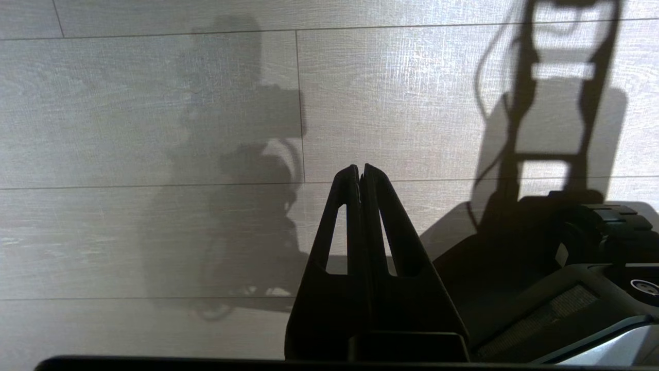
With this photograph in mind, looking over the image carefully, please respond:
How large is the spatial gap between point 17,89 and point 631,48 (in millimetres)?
759

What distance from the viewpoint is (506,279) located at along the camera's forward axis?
1.695 feet

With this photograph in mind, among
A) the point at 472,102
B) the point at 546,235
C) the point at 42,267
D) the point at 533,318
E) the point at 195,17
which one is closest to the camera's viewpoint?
the point at 533,318

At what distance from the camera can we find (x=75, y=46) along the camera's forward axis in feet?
1.340

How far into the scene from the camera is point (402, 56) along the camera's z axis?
40.4 centimetres

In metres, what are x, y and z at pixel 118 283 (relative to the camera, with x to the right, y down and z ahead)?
(-0.348, 0.155, 0.539)

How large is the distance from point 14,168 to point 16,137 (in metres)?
0.049

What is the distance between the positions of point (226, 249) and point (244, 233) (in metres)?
0.043

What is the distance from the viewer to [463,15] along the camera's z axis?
387mm

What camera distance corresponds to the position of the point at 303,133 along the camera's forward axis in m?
0.440

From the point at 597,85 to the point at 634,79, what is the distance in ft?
0.135

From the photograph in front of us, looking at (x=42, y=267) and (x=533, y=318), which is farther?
(x=42, y=267)

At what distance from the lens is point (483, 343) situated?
12.85 inches

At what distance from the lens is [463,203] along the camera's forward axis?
1.551 ft

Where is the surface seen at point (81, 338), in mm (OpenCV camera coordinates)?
(-445, 267, 588)

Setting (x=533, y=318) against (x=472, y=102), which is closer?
(x=533, y=318)

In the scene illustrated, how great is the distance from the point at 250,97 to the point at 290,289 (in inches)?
11.77

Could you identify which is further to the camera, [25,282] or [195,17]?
[25,282]

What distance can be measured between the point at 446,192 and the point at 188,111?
0.361 metres

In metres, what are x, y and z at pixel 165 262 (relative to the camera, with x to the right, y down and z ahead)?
(-0.260, 0.116, 0.520)

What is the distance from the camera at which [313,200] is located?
473mm

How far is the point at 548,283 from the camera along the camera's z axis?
0.323m

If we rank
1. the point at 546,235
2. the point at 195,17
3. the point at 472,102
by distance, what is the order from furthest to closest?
1. the point at 546,235
2. the point at 472,102
3. the point at 195,17
